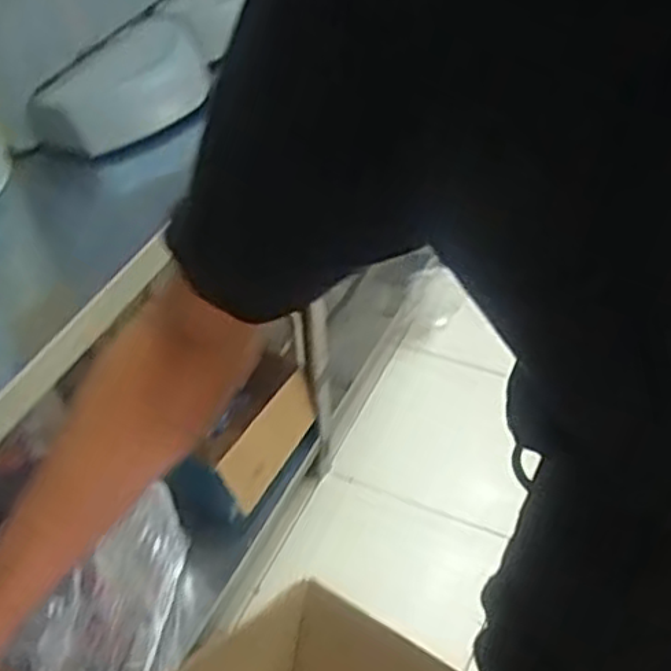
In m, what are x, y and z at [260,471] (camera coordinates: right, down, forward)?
(-0.126, 0.227, 1.307)

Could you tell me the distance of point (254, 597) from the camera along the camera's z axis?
1396 millimetres

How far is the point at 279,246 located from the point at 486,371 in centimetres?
149.3

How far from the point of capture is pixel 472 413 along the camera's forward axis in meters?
1.767

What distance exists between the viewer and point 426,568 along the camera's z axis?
157.8cm

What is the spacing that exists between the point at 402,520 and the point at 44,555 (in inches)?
49.11

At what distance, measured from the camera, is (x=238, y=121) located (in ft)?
1.139

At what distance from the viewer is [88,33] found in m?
0.934

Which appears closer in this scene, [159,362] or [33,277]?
[159,362]

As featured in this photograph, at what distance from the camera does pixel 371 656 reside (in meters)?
1.297

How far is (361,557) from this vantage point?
5.028ft

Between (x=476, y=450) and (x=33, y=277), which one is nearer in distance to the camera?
(x=33, y=277)

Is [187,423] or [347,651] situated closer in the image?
[187,423]

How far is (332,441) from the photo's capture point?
5.131ft

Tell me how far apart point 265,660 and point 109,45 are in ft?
2.862

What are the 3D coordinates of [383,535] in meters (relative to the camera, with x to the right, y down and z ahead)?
(0.096, 0.402, 1.574)

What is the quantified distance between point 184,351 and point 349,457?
1.193 m

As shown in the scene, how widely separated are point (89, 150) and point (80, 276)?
0.149 metres

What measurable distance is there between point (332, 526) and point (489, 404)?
1.578 ft

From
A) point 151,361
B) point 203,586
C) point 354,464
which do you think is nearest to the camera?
point 151,361

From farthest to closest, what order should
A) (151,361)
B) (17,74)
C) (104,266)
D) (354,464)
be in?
(354,464) → (104,266) → (17,74) → (151,361)

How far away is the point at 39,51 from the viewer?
87.8 centimetres

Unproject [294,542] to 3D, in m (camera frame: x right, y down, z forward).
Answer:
(-0.077, 0.391, 1.470)
